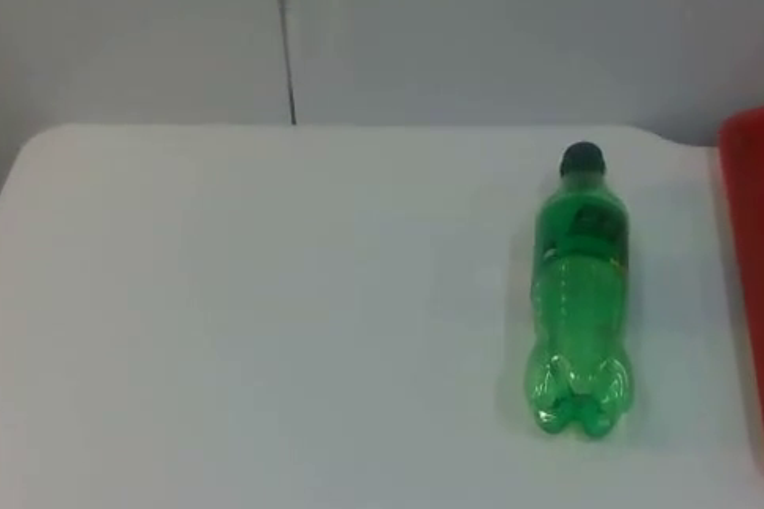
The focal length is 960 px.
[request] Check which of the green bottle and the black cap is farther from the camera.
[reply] the black cap
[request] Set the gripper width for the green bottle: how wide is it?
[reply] roughly 5.4 centimetres
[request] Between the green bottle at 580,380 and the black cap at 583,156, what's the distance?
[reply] roughly 20.8 centimetres
